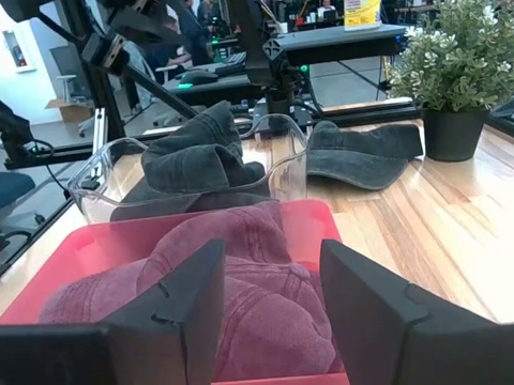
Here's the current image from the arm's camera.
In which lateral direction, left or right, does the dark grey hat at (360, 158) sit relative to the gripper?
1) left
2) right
2) right
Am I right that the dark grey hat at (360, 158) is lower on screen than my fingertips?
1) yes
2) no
2) no
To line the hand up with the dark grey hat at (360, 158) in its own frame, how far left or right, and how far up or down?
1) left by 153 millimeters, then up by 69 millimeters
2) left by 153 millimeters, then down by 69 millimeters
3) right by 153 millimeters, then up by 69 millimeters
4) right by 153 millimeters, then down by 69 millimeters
4) right by 153 millimeters, then down by 69 millimeters
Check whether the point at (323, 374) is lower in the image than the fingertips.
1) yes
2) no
1) yes
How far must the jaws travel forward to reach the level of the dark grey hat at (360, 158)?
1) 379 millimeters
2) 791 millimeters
1) 379 millimeters
